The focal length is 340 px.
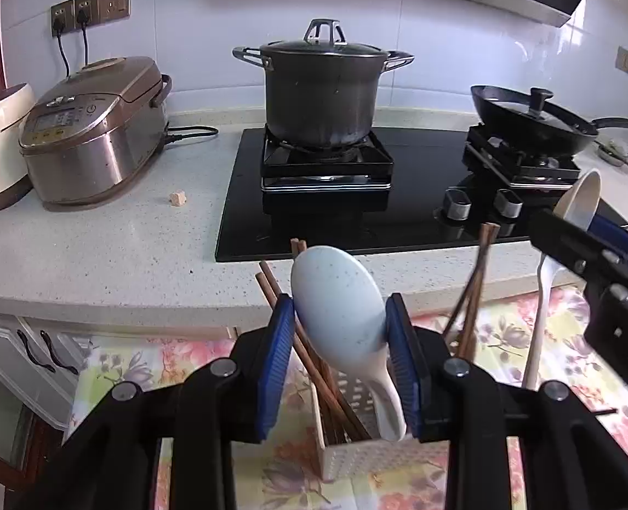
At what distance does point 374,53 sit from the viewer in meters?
0.426

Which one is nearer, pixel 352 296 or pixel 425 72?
pixel 352 296

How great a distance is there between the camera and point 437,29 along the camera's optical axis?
68.5 cm

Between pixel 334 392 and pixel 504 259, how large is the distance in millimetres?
317

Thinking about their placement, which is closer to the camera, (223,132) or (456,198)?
(456,198)

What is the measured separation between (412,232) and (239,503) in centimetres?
41.1

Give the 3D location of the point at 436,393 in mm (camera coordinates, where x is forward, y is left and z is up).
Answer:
(74, -29, -35)

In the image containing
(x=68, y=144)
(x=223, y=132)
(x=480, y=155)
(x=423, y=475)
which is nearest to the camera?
(x=423, y=475)

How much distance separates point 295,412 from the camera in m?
0.364

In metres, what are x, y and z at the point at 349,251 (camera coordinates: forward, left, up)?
(0.431, -0.046, 0.004)

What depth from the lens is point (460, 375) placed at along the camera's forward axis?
0.075 meters

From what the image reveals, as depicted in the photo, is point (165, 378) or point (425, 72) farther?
point (425, 72)

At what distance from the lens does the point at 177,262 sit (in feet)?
1.353

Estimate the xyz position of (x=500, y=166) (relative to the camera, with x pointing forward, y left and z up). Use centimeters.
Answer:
(59.6, -37.9, 17.5)

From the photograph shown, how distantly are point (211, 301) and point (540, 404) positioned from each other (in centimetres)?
34.8

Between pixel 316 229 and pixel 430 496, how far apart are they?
36.8cm

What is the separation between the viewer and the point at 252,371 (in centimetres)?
8.6

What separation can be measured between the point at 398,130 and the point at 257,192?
440mm

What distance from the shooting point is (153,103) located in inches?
21.48

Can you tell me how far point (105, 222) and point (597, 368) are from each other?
0.813 metres

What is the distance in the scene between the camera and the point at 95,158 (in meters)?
0.444

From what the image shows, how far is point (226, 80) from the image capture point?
74.2 centimetres

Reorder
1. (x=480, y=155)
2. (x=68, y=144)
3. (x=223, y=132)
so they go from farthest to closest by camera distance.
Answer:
(x=223, y=132) → (x=480, y=155) → (x=68, y=144)
